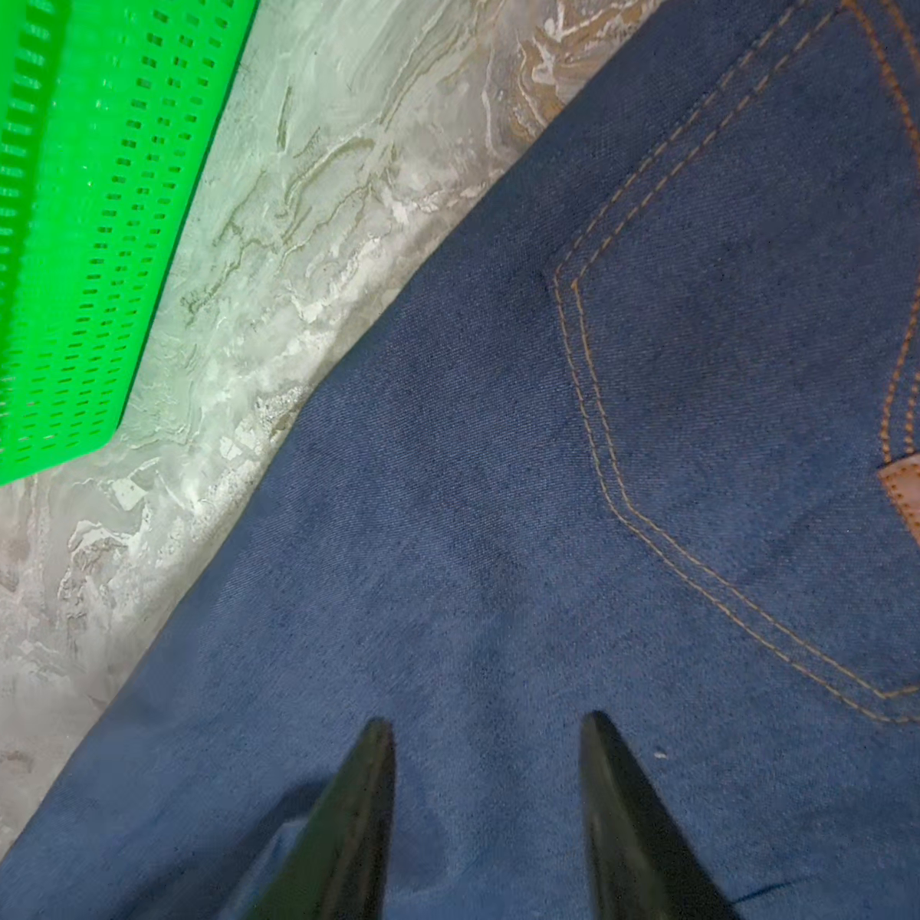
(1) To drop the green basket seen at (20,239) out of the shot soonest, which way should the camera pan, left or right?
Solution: right
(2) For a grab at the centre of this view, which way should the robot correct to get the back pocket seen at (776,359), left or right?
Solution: right
